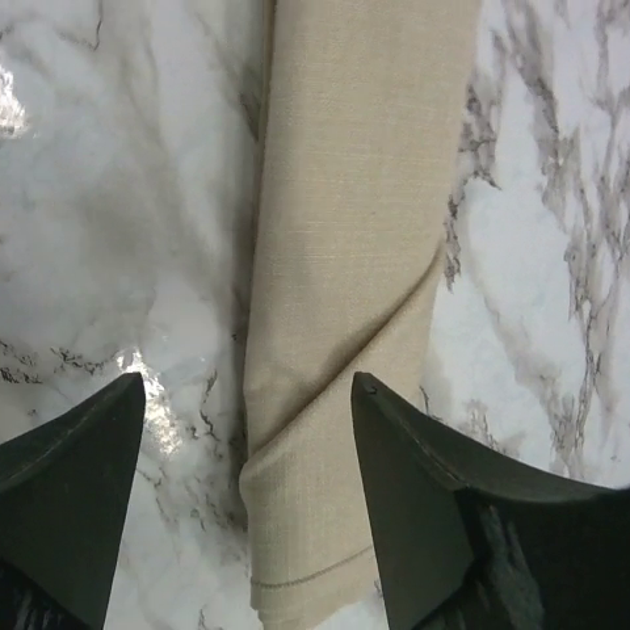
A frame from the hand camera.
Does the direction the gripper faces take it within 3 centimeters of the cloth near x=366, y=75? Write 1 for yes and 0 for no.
0

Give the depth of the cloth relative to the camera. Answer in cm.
16.4 centimeters.

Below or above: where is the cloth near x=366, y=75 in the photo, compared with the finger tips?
Above.

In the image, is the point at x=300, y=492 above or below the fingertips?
Below.

